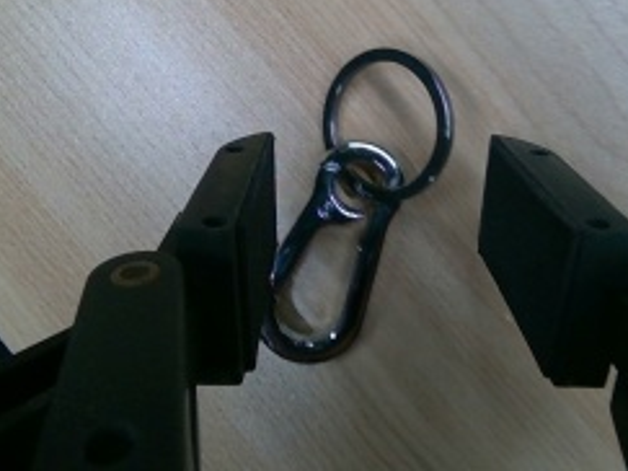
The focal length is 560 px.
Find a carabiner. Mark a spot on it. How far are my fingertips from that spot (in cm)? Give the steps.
Where the fingertips would meet: at (378, 203), depth ≈ 11.2 cm
Carabiner: at (326, 210), depth ≈ 11.9 cm
Ahead = object depth − fingertip depth = 11.9 − 11.2 = 0.7 cm
Right of the fingertips ≈ -1.0 cm
Down from the fingertips ≈ 0.2 cm
Straight-line distance = √(ahead² + right² + down²) = √(0.7² + (-1.0)² + 0.2²) = 1.2 cm
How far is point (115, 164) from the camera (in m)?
0.127
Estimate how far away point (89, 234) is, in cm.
12.8
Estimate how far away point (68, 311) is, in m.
0.129
